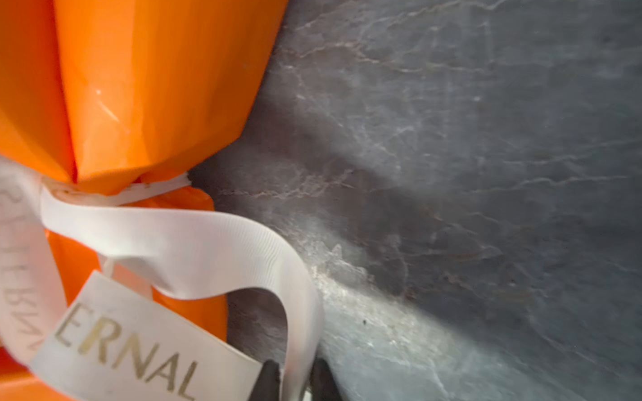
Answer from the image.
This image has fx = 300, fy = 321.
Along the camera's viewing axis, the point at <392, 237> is 13 centimeters out.
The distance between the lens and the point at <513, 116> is 11 centimeters.
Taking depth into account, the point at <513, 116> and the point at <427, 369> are 10 centimeters apart.
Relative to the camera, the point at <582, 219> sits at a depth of 11 centimeters.
